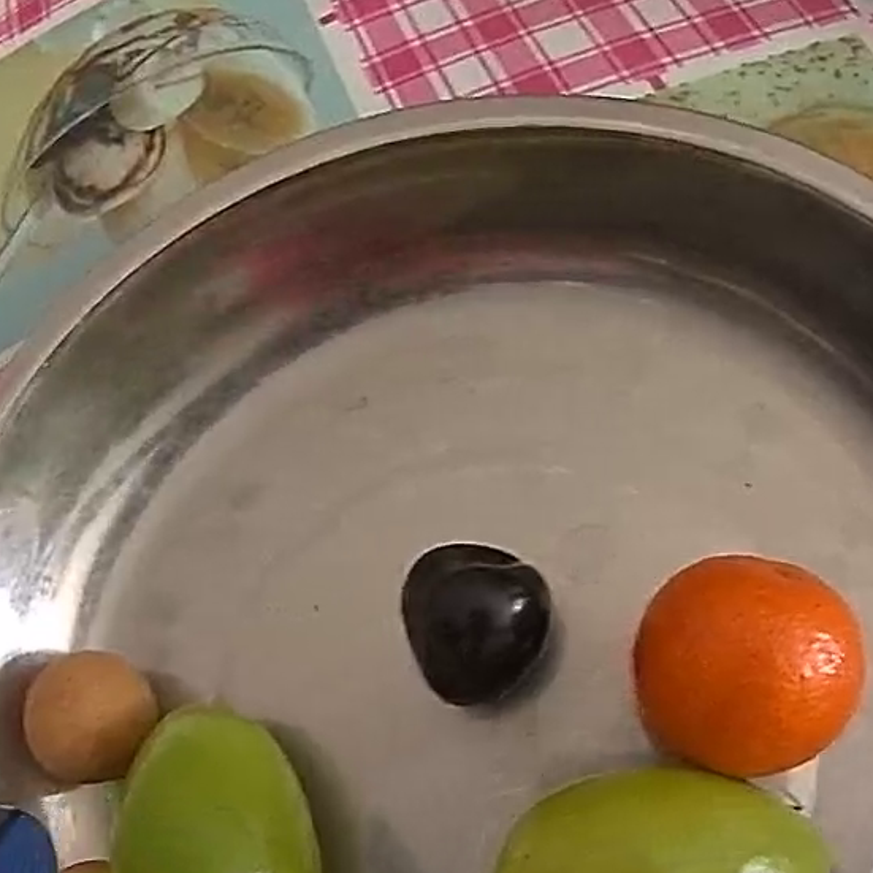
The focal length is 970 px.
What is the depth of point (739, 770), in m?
0.142
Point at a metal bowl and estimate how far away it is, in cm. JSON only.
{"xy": [601, 338], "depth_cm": 18.9}
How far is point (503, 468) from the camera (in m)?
0.188
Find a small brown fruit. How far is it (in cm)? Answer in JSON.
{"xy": [89, 704], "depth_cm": 17.0}
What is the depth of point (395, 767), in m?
0.177
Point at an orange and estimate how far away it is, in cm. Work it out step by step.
Location: (750, 667)
Endpoints: (749, 556), (749, 777)
Size in the image = 777 − 556 = 221 px
Physical size ≈ 3.4 cm
Distance from the camera = focal length × physical size ÷ size in the image = 970 × 3.4 ÷ 221 = 14.9 cm
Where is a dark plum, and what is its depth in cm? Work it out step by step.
Location: (477, 610)
Endpoints: (476, 545), (476, 705)
Size in the image = 705 − 545 = 160 px
Physical size ≈ 2.7 cm
Distance from the camera = focal length × physical size ÷ size in the image = 970 × 2.7 ÷ 160 = 16.4 cm
